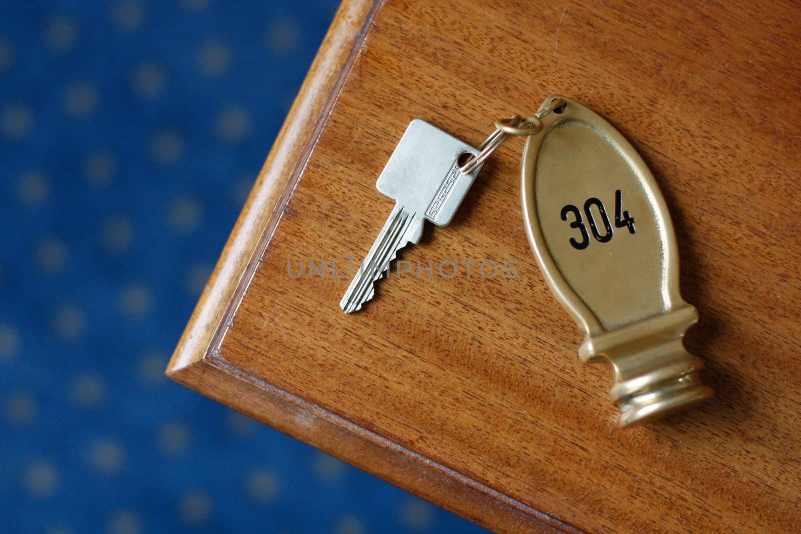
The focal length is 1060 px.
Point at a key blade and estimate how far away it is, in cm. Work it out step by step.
Location: (378, 259)
Edges: (345, 312), (407, 211)
Apparent size = sqrt((407 - 345)^2 + (312 - 211)^2) = 119 px
True size ≈ 3.2 cm
Distance = focal length * true size / apparent size = 1060 * 3.2 / 119 = 28.5 cm
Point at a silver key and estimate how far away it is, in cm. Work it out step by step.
Location: (413, 198)
Edges: (349, 312), (448, 134)
Apparent size = sqrt((448 - 349)^2 + (312 - 134)^2) = 204 px
True size ≈ 5.6 cm
Distance = focal length * true size / apparent size = 1060 * 5.6 / 204 = 29.1 cm
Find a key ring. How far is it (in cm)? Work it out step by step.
Location: (510, 129)
Edges: (459, 167), (563, 98)
Apparent size = sqrt((563 - 459)^2 + (167 - 98)^2) = 125 px
True size ≈ 3.3 cm
Distance = focal length * true size / apparent size = 1060 * 3.3 / 125 = 28.0 cm
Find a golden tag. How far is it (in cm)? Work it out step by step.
Location: (611, 259)
Edges: (551, 96), (669, 413)
Apparent size = sqrt((669 - 551)^2 + (413 - 96)^2) = 338 px
True size ≈ 9.1 cm
Distance = focal length * true size / apparent size = 1060 * 9.1 / 338 = 28.5 cm
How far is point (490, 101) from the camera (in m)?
0.293
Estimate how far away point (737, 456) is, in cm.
29.1
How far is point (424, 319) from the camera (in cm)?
29.1
